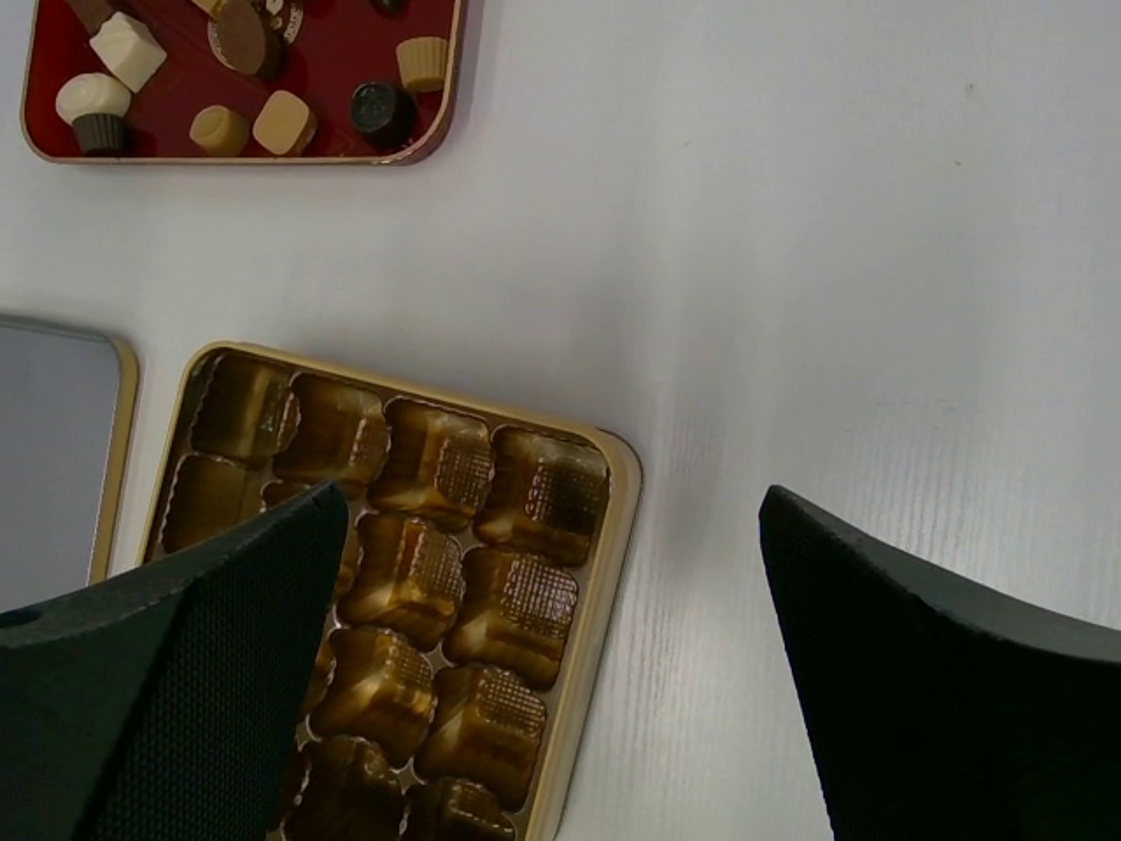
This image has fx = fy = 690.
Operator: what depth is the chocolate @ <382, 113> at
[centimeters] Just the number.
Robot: 29.7
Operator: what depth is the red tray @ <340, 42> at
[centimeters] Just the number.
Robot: 32.1
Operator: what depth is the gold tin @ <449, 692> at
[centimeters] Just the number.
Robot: 26.0
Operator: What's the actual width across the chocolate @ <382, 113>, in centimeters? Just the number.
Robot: 2.8
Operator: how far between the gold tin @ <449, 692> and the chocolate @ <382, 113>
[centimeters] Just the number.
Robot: 24.3
